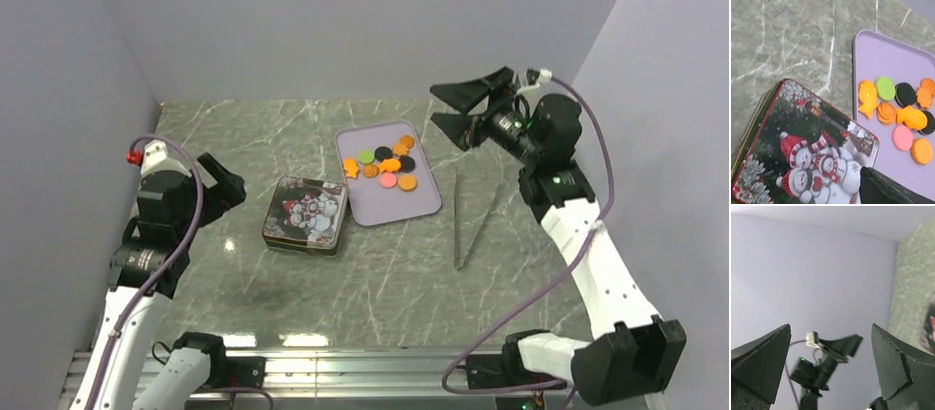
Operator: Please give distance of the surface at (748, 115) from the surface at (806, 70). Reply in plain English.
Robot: Around 0.13 metres, point to point.
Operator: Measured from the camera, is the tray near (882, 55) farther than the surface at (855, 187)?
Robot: Yes
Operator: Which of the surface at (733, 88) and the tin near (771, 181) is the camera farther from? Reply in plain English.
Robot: Looks like the surface at (733, 88).
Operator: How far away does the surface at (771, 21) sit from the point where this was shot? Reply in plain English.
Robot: That's 0.47 metres.
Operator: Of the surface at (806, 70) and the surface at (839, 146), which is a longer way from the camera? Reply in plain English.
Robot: The surface at (806, 70) is further.
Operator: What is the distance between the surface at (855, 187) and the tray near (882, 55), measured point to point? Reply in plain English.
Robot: My estimate is 0.29 metres.
